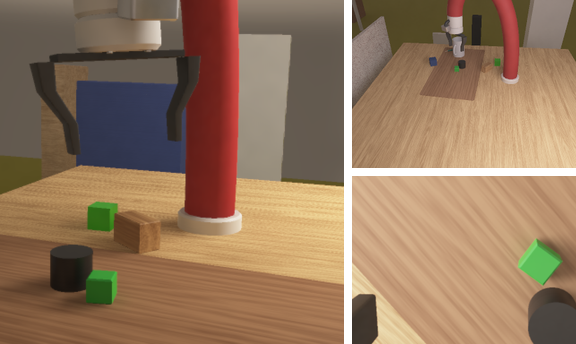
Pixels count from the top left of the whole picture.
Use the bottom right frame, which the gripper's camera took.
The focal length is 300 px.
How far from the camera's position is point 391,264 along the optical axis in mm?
269

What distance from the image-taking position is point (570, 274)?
0.784 ft

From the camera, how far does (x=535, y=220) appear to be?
9.24 inches

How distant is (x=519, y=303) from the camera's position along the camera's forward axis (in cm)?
25.4

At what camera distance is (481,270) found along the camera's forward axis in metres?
0.254

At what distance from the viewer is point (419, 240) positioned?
10.19 inches

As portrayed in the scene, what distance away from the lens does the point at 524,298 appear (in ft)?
0.826

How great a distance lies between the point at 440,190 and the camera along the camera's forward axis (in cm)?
24.5
